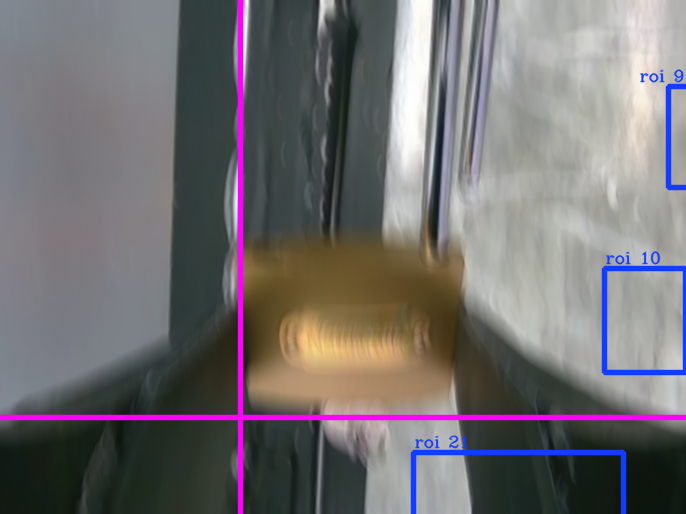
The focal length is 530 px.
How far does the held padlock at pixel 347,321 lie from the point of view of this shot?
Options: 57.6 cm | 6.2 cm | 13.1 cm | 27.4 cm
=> 13.1 cm
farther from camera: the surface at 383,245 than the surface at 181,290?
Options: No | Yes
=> No
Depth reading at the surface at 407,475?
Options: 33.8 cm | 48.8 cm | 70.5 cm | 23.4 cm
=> 33.8 cm
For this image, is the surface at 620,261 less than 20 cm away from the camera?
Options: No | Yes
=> No
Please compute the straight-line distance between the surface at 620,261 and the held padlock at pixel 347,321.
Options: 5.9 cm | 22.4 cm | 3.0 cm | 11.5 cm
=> 22.4 cm
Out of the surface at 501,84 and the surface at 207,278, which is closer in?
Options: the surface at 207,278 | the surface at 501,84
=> the surface at 501,84
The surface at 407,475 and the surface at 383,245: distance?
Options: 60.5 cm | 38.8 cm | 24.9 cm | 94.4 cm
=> 24.9 cm
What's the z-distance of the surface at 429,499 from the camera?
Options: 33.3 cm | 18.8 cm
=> 33.3 cm
